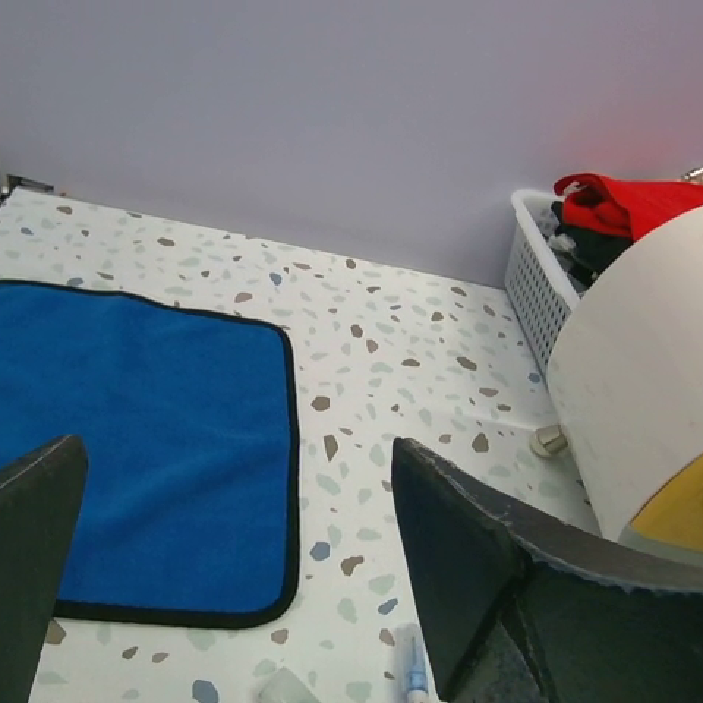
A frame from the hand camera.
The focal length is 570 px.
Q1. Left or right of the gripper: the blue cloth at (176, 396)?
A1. left

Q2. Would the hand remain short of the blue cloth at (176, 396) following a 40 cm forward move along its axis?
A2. no

